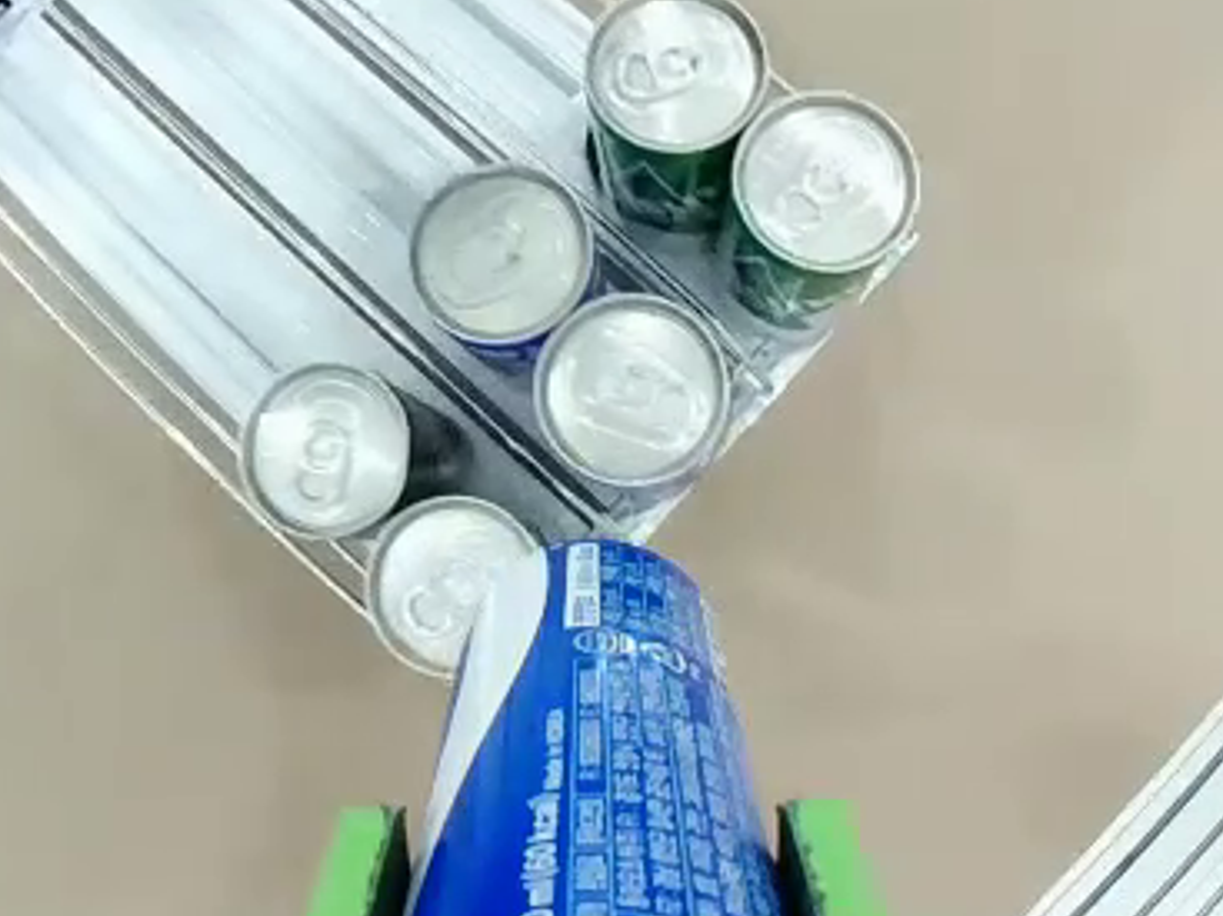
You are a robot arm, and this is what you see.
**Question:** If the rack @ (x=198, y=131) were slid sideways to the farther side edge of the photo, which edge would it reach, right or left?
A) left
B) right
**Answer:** B

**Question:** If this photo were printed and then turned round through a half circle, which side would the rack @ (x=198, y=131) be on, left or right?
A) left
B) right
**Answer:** B

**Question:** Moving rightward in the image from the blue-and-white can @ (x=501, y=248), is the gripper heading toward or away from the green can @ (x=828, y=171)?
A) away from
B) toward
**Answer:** B

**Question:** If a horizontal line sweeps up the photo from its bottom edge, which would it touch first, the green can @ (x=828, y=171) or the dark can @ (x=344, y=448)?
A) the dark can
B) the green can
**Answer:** A

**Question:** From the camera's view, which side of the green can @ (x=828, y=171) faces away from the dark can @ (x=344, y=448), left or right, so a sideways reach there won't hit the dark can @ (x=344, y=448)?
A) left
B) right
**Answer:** B

